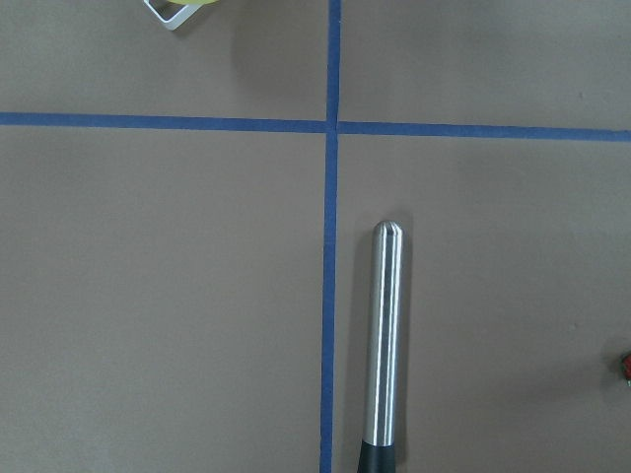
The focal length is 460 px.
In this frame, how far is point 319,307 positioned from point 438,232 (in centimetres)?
11.4

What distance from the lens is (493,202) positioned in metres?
0.373

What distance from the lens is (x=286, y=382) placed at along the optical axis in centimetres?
36.8

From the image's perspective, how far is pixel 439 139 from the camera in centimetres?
36.9

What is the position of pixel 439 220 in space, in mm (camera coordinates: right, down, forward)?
(100, -15, 371)

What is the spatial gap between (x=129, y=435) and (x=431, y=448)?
0.798ft

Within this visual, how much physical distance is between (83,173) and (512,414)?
1.297 feet

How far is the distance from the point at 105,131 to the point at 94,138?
0.011m

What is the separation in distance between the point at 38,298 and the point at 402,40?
0.351 metres

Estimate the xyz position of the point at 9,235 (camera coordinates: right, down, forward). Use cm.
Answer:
(-23.8, -0.3, 35.5)

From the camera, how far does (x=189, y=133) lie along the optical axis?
36.0 centimetres

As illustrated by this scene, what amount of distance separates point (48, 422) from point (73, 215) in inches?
6.48

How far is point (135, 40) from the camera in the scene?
0.356 meters

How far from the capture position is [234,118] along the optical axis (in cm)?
36.1

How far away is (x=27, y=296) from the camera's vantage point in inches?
14.05

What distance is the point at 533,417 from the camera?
0.379m

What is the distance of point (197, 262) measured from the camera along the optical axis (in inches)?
14.27

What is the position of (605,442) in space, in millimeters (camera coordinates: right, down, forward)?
(243, 171, 382)
